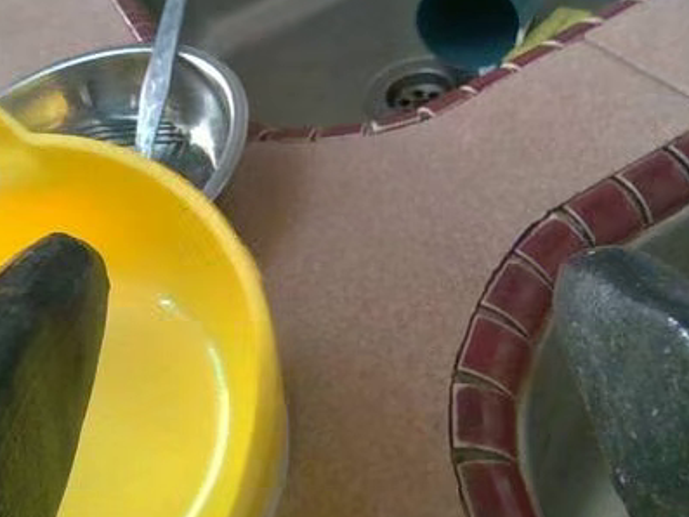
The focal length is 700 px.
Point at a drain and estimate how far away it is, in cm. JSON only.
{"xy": [412, 82], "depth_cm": 54.1}
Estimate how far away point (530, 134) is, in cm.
23.0
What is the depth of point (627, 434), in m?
0.08
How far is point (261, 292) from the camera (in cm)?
13.6
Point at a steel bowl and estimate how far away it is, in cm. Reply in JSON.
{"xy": [87, 94], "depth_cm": 28.9}
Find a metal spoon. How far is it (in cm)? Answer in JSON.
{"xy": [157, 80], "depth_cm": 27.3}
